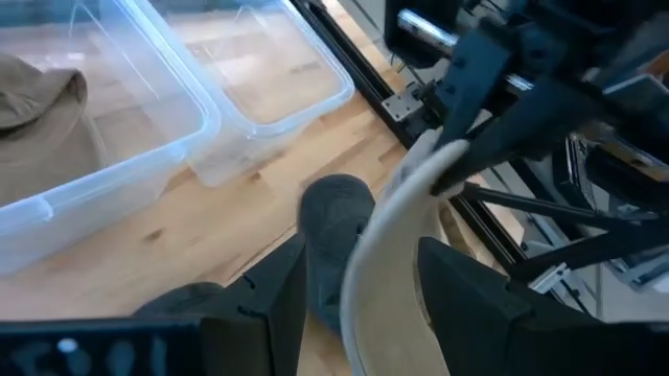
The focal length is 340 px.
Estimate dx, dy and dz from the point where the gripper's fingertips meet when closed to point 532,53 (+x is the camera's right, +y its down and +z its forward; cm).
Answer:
(9.2, -9.1, 6.6)

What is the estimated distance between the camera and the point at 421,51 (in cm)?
22.1

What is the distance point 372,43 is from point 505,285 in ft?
2.586

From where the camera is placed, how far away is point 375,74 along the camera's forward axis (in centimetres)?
70.3

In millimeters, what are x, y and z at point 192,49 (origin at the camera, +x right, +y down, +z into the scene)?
(-225, -222, 524)

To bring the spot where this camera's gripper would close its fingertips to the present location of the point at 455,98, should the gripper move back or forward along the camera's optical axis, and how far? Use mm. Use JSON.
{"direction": "forward", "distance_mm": 93}

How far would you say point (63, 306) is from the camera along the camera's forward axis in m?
0.297

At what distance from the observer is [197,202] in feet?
1.381

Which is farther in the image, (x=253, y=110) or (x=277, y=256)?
(x=253, y=110)

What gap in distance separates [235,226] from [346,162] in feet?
0.821

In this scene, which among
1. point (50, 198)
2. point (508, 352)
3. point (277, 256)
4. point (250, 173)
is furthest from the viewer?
point (250, 173)

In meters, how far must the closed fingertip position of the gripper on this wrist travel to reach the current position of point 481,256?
0.643

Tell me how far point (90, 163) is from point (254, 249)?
20.6cm

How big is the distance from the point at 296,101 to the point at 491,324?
60.2 cm

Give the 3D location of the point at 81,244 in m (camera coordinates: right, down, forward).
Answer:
(-0.250, 0.052, 0.326)

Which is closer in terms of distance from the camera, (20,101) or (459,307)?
(459,307)

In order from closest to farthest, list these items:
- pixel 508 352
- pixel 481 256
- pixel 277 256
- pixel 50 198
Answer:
1. pixel 508 352
2. pixel 277 256
3. pixel 50 198
4. pixel 481 256

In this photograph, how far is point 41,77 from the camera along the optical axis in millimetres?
352

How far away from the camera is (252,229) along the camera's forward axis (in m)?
0.453

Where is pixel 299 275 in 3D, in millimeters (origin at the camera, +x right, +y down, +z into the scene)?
(-10, 21, 85)

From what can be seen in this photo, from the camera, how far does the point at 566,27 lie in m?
0.155

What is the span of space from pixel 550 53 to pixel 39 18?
0.519 metres

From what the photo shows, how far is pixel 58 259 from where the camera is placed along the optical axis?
1.018 ft

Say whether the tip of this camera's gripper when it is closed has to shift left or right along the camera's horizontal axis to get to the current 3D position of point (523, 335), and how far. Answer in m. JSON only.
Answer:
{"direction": "right", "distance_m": 0.022}

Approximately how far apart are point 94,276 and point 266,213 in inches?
8.29

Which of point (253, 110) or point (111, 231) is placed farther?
point (253, 110)

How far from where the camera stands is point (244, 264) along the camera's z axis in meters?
0.422
